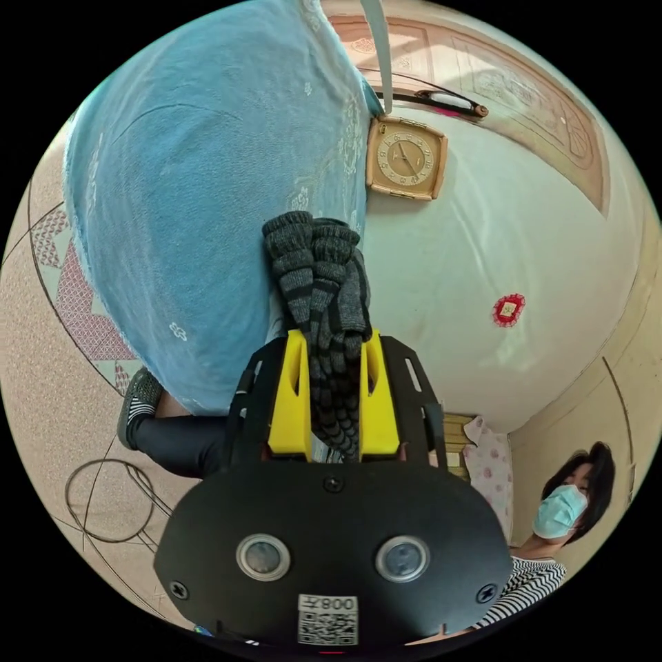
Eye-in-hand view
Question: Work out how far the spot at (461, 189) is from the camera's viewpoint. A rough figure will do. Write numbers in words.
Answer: Three feet

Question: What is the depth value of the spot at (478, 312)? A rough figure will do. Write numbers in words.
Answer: Five feet

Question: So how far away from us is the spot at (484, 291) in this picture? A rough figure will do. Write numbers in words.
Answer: Four feet

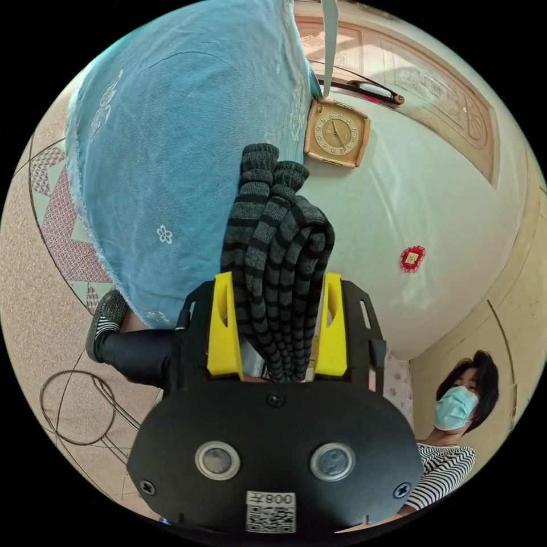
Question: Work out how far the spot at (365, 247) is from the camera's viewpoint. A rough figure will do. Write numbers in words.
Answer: Five feet

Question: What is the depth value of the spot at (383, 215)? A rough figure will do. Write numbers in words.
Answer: Four feet

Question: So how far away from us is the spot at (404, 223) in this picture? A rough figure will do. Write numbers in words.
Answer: Four feet

